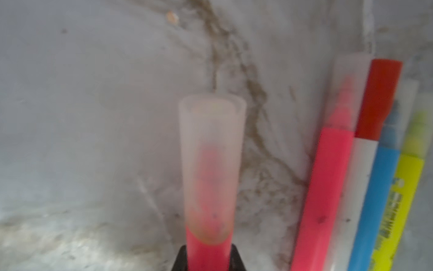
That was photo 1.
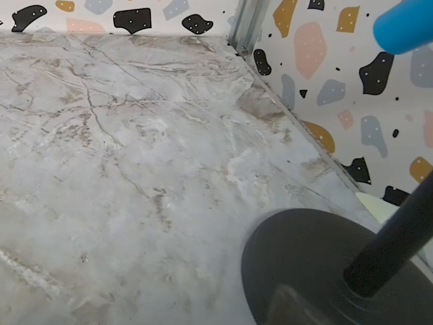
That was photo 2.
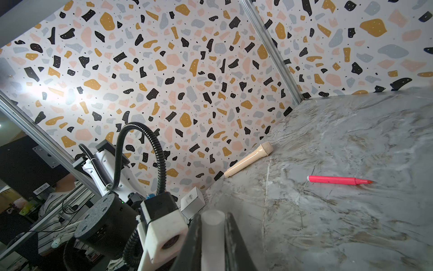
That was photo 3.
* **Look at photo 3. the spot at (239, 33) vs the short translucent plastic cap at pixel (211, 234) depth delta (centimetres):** 64
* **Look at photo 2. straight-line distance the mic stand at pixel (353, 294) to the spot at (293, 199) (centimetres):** 8
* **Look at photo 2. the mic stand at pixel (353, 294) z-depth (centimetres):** 24
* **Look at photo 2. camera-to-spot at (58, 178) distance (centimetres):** 25
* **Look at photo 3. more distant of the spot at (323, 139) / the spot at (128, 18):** spot at (128, 18)
